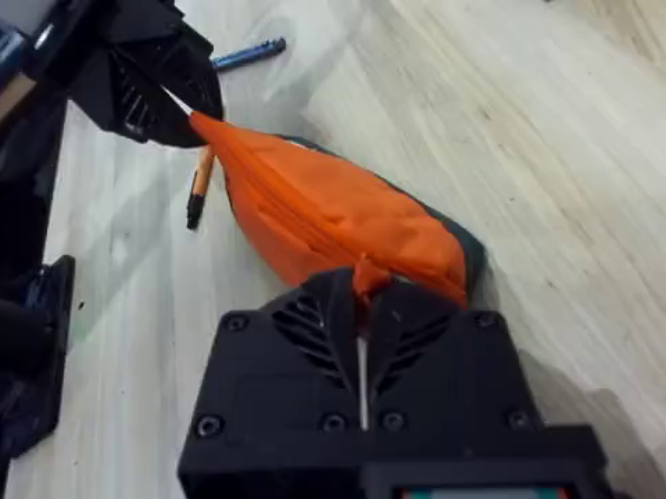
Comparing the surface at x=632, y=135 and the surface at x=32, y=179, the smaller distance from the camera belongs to the surface at x=632, y=135.
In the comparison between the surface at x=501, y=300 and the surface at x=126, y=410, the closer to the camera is the surface at x=501, y=300.
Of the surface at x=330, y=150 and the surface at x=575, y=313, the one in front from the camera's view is the surface at x=575, y=313.
